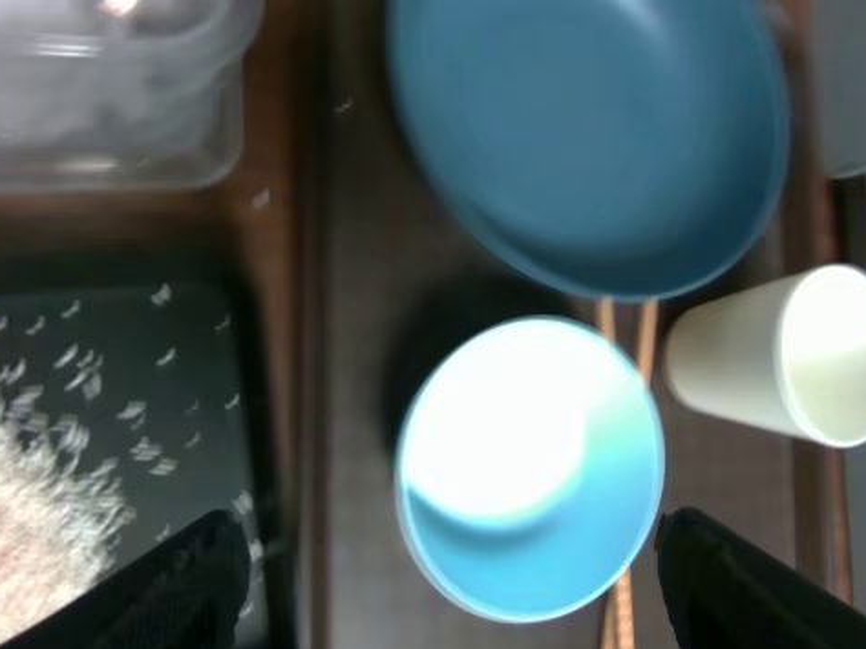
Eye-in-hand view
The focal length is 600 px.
The light-blue bowl at (523, 565) lies to the gripper's right.
The cup at (782, 383) lies to the gripper's right.
The along-axis distance from the fingertips to the cup at (782, 383) works out to 135 millimetres.
Measured from the camera, the light-blue bowl at (523, 565) is 260 millimetres away.
